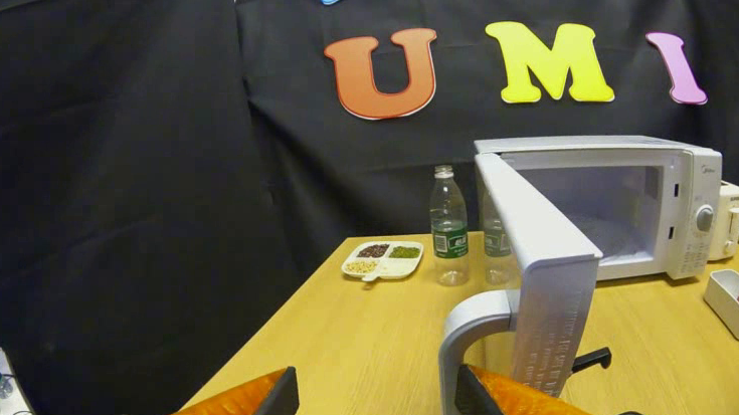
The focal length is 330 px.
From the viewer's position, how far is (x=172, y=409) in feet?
1.891

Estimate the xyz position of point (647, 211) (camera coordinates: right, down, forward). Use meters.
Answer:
(0.429, -0.005, 0.362)

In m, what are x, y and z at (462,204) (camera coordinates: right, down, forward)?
(0.144, -0.007, 0.486)

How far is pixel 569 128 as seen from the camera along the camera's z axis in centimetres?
70.4

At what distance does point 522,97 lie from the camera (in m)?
0.720

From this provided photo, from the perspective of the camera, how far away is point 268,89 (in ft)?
2.653

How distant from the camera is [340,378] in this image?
311mm

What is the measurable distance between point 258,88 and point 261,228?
1.450ft

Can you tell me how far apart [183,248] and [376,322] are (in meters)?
0.531

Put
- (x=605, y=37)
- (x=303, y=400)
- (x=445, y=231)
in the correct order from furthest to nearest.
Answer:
(x=605, y=37), (x=445, y=231), (x=303, y=400)

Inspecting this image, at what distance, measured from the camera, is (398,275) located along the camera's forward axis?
0.552 meters

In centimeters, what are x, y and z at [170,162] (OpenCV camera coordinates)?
(-47.4, -13.2, 65.5)

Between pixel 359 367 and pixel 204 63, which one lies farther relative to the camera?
pixel 204 63

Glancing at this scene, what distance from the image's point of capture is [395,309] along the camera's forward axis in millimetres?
453

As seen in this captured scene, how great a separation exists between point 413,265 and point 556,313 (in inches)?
18.99

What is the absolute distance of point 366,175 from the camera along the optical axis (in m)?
0.826

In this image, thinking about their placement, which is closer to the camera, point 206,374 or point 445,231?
point 445,231

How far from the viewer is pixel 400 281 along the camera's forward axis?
541 mm

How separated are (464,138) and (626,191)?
1.421 ft

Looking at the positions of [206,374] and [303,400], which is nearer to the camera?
[303,400]

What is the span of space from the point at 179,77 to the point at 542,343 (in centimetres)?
89.0

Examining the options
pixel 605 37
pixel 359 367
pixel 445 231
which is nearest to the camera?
pixel 359 367

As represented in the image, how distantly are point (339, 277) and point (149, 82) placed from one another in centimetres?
69.7
